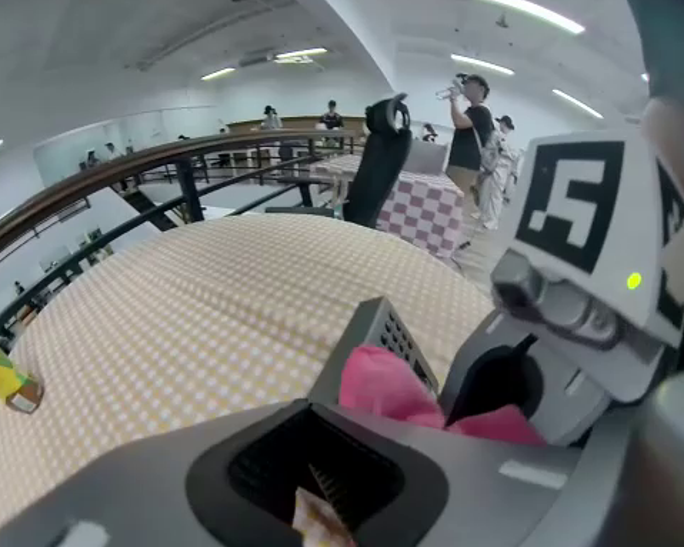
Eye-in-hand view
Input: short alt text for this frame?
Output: Fisheye view of a gripper above a checked tablecloth in a bright indoor space with people in the background.
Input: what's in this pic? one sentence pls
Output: A wide-angle view from a gripper over a table with a checked cloth, with a railing and several people in a large white room behind it.
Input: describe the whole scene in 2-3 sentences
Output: A grey gripper with pink tips and a black-and-white marker sits over a table covered in a pale yellow and white checked cloth. Behind the table are a dark railing with a brown top rail, a black chair and another table with a checked cloth. People are standing around the bright room, which has strip lights on the ceiling.
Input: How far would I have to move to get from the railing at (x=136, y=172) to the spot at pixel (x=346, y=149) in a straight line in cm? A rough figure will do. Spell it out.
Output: Three hundred twenty-six centimetres
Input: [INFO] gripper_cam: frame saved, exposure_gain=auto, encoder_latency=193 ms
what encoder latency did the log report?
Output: The log reported an encoder latency of 193 ms.
